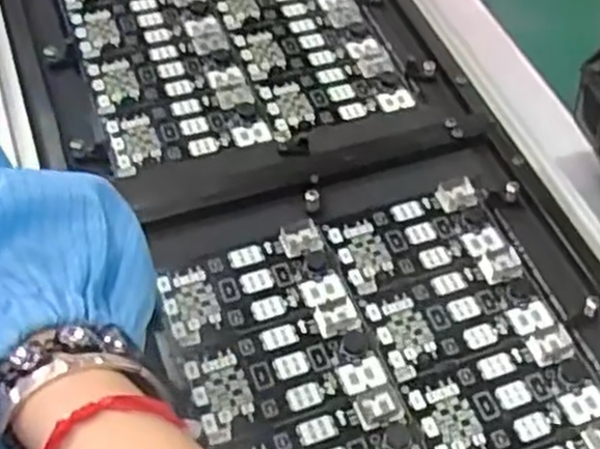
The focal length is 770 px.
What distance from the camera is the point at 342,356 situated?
399 millimetres

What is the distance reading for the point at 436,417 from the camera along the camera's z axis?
37.5cm

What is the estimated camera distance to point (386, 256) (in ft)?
1.453

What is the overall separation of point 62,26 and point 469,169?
304mm

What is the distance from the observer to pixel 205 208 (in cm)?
45.9

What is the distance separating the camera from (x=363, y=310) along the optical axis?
16.45 inches

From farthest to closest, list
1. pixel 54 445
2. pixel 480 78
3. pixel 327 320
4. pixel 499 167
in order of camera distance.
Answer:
pixel 480 78
pixel 499 167
pixel 327 320
pixel 54 445

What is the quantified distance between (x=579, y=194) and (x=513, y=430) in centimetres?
16.3

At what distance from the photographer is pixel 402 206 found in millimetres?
465

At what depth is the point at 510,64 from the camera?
542mm

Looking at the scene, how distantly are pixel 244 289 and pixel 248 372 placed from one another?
0.174 feet

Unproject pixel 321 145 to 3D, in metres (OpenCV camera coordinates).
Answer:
(0.014, -0.049, 0.495)

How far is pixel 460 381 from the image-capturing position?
38.8 centimetres

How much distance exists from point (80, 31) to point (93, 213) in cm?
31.5

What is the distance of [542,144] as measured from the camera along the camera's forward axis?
0.488 m

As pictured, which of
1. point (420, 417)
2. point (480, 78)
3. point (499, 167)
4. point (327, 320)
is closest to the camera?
point (420, 417)

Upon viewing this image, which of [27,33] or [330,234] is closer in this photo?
[330,234]

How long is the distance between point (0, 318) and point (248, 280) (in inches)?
7.37

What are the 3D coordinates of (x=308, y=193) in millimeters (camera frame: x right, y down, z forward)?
(6, -18, 457)

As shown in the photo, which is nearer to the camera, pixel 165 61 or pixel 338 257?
pixel 338 257

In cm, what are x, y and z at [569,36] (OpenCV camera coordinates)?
(21.2, -14.7, 60.2)

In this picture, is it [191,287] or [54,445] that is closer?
[54,445]

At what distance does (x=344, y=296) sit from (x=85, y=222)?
0.169 m
